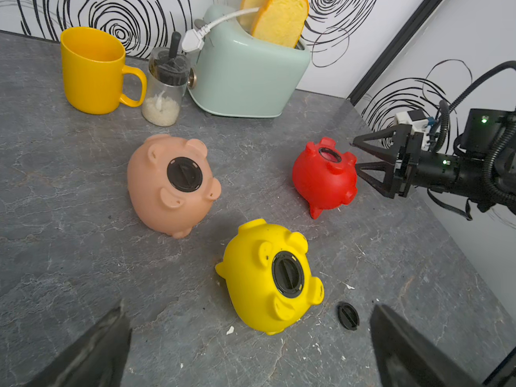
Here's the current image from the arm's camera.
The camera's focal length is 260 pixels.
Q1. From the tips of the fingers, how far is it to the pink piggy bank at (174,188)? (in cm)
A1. Approx. 22 cm.

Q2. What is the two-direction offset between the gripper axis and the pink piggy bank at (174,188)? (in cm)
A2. 8 cm left, then 7 cm down.

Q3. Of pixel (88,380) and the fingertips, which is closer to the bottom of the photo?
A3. Pixel (88,380).

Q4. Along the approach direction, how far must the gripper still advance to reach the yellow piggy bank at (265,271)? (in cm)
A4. Approx. 14 cm.

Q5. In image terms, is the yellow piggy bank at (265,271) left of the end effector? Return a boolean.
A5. False

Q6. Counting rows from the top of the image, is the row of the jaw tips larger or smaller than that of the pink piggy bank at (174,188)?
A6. Larger.

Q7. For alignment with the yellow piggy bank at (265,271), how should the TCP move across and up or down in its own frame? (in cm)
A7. 2 cm right, then 13 cm down.

